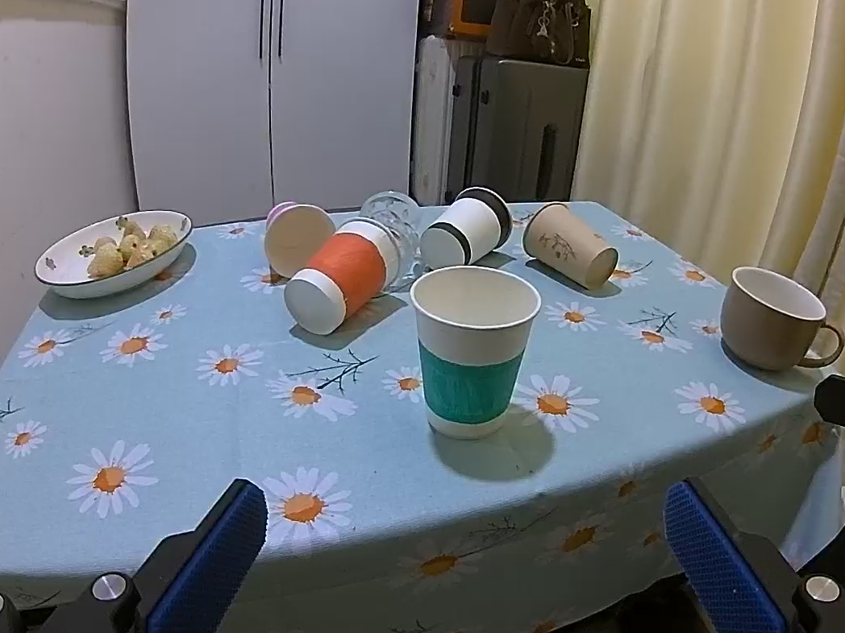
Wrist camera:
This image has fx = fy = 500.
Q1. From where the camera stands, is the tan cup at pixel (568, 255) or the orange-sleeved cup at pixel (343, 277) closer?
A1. orange-sleeved cup

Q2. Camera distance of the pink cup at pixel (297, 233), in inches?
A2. 17.9

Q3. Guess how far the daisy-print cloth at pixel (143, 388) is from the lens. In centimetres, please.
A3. 31.8

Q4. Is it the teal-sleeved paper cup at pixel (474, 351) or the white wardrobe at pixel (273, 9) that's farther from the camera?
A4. white wardrobe

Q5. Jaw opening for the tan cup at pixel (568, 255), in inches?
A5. 2.3

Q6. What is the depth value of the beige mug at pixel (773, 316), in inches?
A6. 14.4

